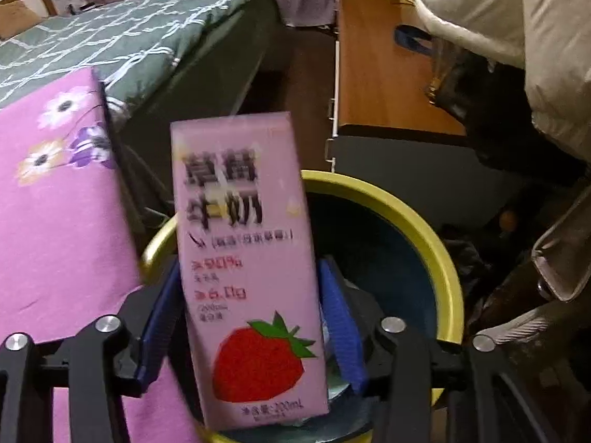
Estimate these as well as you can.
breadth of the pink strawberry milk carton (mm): 48
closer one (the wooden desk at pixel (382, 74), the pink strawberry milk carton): pink strawberry milk carton
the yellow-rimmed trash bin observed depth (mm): 189
